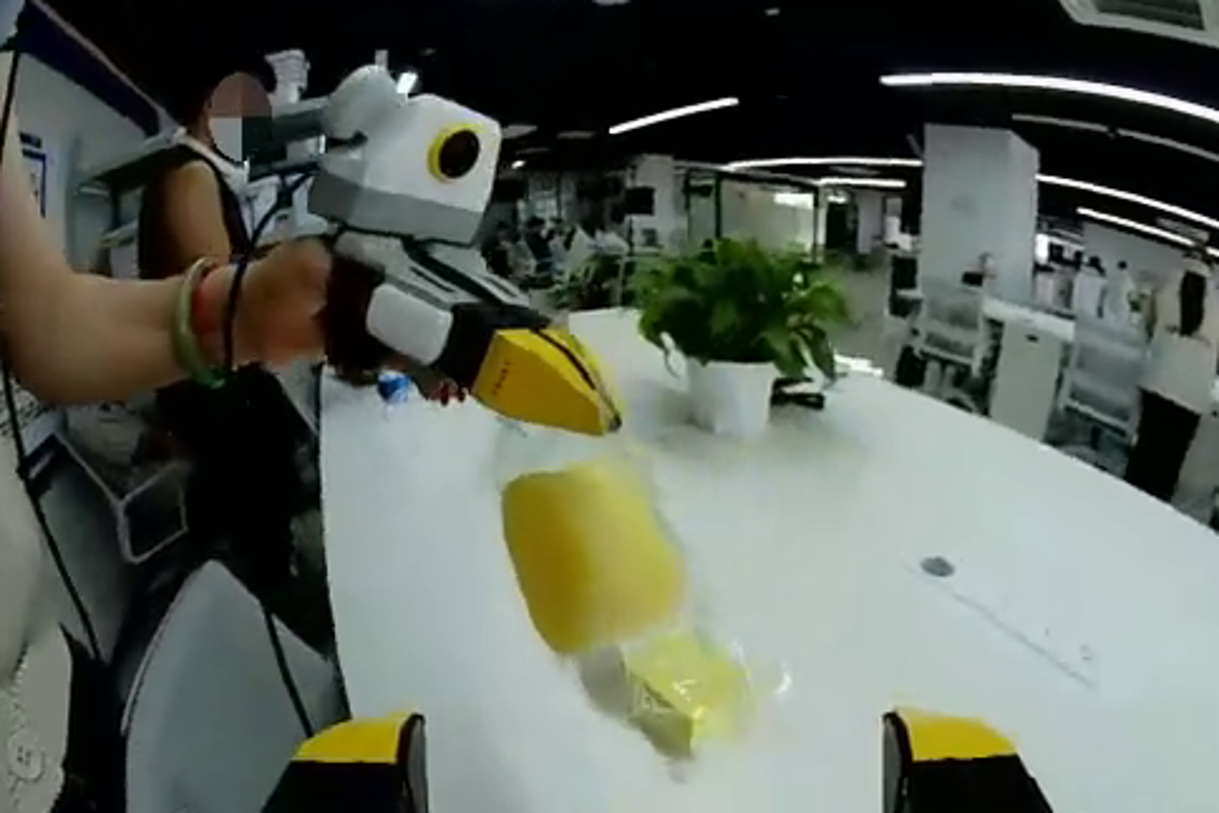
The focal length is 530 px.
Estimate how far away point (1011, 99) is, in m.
2.938
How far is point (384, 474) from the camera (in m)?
0.778
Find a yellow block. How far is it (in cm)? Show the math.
Location: (595, 560)
Opposite edges: (569, 469), (622, 640)
Span in the image = √((622 − 569)² + (640 − 469)²) = 179 px
Actual span ≈ 6.7 cm
Distance = focal length × actual span / span in the image = 530 × 6.7 / 179 = 19.8 cm
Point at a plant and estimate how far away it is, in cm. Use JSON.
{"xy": [736, 300], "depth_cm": 75.0}
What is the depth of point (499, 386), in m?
0.176
